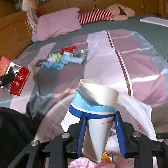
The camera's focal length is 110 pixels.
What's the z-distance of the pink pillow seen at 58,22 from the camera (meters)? 1.005
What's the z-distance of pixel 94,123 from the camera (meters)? 0.109
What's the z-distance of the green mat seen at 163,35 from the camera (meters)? 0.565
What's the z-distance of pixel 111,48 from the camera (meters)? 0.493
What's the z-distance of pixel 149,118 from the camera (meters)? 0.168
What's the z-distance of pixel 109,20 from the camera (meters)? 1.042
